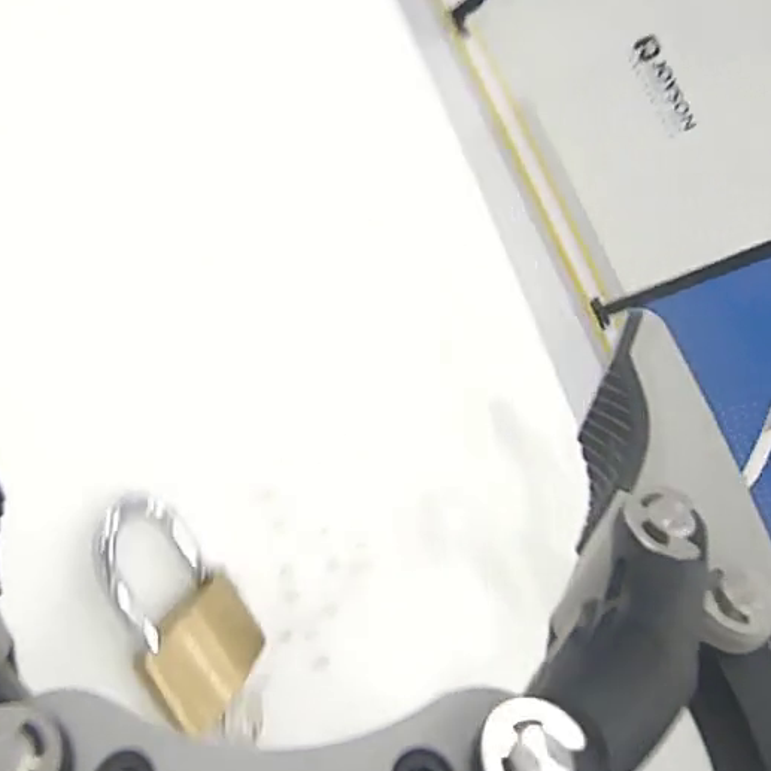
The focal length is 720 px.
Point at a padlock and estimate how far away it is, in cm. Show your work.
Position in the image: (191, 661)
Edges: (112, 506), (231, 702)
Span in pixels = √((231 - 112)² + (702 - 506)²) = 229 px
True span ≈ 7.9 cm
Depth = focal length · true span / span in pixels = 720 · 7.9 / 229 = 24.8 cm
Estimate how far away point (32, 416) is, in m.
0.229
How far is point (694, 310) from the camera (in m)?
2.826
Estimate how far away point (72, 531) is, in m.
0.226
